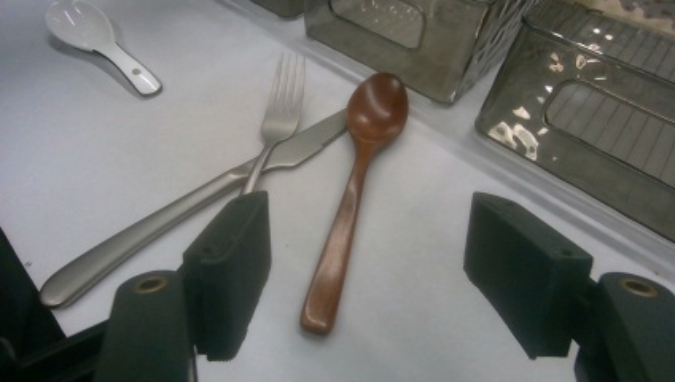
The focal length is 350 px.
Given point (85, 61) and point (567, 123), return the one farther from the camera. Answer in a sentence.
Of the two, point (85, 61) and point (567, 123), the farther is point (85, 61).
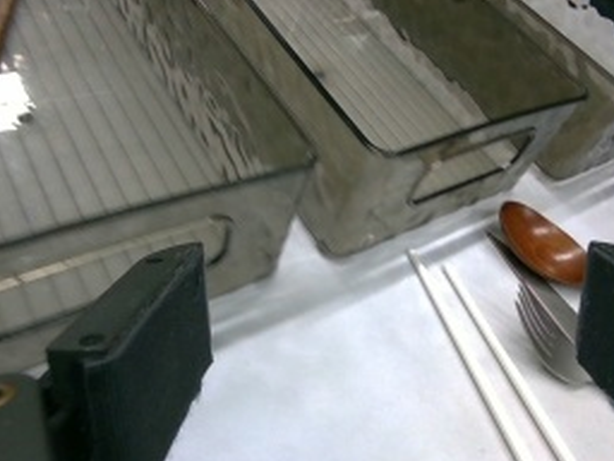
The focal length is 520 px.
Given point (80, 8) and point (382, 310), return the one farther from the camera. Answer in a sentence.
Of the two, point (80, 8) and point (382, 310), the farther is point (80, 8).
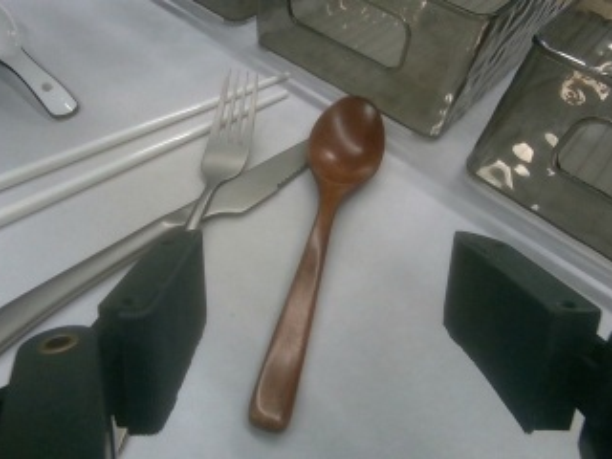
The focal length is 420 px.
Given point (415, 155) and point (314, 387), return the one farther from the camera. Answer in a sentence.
Of the two, point (415, 155) and point (314, 387), the farther is point (415, 155).
